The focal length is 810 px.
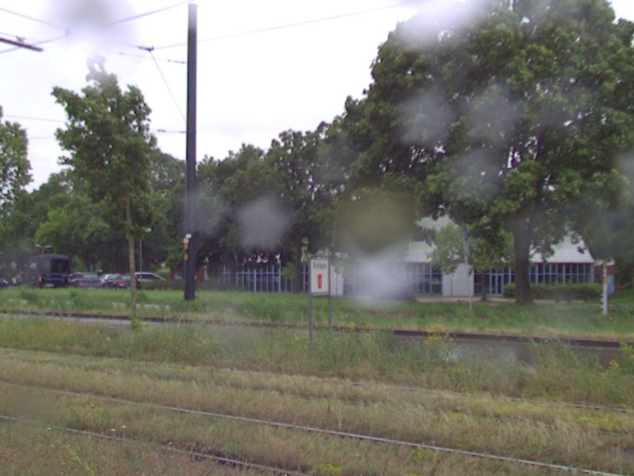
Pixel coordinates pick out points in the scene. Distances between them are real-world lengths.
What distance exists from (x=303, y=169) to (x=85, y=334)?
32.1 meters

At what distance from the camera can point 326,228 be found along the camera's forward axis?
4014 centimetres

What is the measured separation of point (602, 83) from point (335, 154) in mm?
12138

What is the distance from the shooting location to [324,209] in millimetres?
47442

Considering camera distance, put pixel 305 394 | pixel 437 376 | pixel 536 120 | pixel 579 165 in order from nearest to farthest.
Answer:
pixel 305 394 → pixel 437 376 → pixel 536 120 → pixel 579 165

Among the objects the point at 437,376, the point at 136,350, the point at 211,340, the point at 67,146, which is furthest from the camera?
the point at 67,146

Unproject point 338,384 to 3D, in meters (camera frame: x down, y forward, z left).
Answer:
(1.87, 10.72, -0.26)

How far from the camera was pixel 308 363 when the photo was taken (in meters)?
12.9

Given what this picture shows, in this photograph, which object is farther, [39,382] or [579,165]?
[579,165]

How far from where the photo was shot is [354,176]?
34.5 metres

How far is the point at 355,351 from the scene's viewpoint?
13.6 metres

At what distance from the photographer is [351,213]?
3776 cm

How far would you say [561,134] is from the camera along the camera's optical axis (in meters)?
30.6

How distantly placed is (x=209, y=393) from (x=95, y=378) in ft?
6.73

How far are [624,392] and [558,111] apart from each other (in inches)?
733

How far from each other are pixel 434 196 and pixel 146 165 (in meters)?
13.4

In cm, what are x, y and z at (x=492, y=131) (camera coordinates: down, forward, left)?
(-348, 2826, -584)

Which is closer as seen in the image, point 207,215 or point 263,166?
point 263,166

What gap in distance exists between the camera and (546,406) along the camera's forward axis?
8.98 meters

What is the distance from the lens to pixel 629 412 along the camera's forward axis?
8.73 m

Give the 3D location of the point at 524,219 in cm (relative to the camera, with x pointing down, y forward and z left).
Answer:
(-66, 3225, -787)

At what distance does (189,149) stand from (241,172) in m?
22.3

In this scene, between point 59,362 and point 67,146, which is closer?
point 59,362
